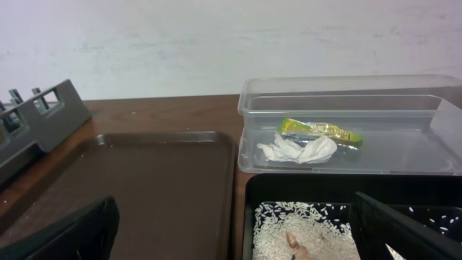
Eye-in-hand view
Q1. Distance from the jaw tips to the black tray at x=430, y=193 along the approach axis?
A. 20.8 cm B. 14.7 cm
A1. B

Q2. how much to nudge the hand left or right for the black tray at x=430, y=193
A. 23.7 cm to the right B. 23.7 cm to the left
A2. A

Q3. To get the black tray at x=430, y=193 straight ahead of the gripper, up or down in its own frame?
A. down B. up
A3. A

